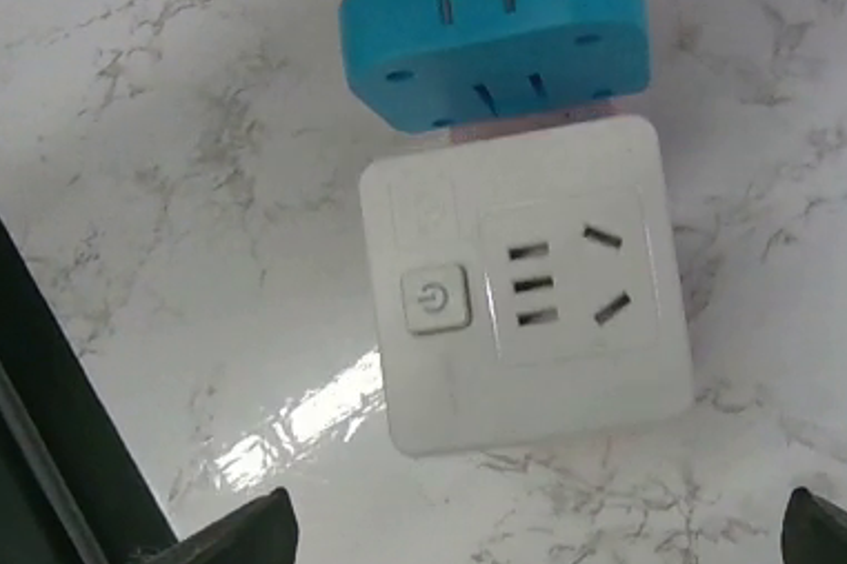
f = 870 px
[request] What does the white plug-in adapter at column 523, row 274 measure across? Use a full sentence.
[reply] The estimated width of the white plug-in adapter at column 523, row 274 is 0.057 metres.
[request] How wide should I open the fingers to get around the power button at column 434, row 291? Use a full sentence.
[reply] The real width of the power button at column 434, row 291 is roughly 0.013 metres.
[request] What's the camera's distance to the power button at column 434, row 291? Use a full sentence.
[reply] In camera coordinates, the power button at column 434, row 291 has a depth of 0.165 metres.
